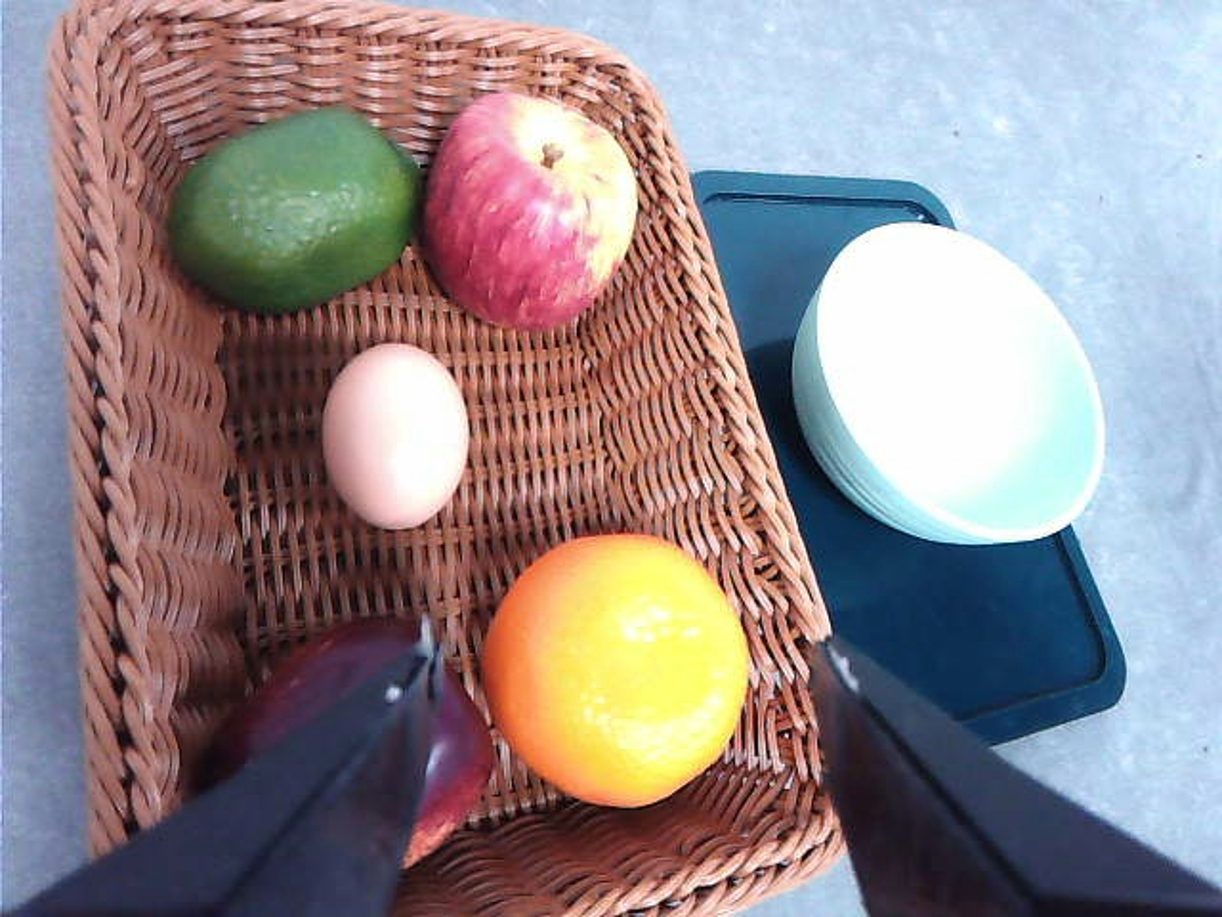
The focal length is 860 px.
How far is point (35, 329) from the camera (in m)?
0.278
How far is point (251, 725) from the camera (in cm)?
21.0
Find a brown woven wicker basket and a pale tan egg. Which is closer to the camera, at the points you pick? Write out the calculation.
Brown woven wicker basket: at (132, 480), depth ~ 21.4 cm
Pale tan egg: at (396, 436), depth ~ 25.7 cm
Depths: 21.4 < 25.7
Closer to the camera: brown woven wicker basket
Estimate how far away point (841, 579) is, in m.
0.360
